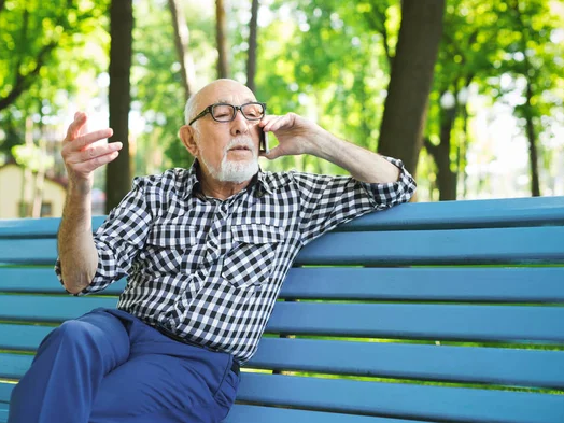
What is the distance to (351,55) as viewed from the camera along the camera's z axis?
2130cm

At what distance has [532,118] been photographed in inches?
656

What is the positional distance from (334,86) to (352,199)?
864 inches

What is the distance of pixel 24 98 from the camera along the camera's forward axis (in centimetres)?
2342

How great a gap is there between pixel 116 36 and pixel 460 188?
22.0m

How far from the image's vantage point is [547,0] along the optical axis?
1623 centimetres

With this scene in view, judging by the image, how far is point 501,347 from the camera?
2.72 meters

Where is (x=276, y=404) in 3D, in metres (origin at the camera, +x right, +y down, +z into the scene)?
(-0.02, 0.77, 3.01)

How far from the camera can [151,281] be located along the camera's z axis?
3.09 metres

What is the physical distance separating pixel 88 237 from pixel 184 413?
0.76m

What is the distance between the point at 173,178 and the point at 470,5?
616 inches

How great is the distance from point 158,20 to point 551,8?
24844 mm

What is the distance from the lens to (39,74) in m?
18.9

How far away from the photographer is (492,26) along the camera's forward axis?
1603 cm

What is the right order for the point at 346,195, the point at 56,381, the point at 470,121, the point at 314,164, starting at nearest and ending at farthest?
1. the point at 56,381
2. the point at 346,195
3. the point at 470,121
4. the point at 314,164

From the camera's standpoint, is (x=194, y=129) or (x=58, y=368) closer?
(x=58, y=368)

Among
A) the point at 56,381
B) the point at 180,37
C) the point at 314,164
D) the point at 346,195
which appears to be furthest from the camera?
the point at 314,164

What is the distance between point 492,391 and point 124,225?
1581mm

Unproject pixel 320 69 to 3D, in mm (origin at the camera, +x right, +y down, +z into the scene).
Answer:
(1050, -3908, 20629)

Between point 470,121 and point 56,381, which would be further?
point 470,121

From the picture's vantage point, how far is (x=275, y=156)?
10.1 ft

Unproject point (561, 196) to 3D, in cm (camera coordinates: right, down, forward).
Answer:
(100, -5, 269)

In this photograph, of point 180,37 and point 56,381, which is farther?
point 180,37
